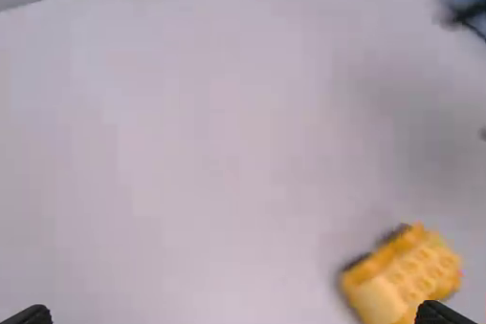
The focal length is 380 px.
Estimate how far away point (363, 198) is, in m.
0.343
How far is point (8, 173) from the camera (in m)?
0.277
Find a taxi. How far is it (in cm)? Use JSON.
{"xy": [404, 279], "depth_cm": 27.3}
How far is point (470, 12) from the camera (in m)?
0.285
